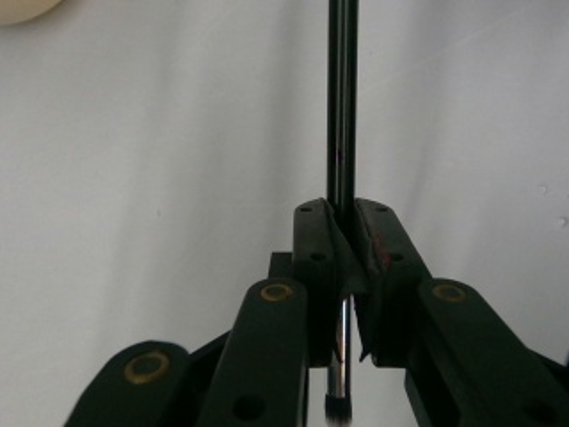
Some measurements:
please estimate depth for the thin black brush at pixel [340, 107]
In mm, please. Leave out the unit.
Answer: 88
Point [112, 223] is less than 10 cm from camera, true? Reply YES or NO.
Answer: NO.
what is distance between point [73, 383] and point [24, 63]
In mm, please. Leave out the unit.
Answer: 158
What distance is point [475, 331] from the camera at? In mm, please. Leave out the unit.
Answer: 59
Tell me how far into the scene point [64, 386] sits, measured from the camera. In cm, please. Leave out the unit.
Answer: 20.3
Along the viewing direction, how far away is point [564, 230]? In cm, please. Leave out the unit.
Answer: 14.6
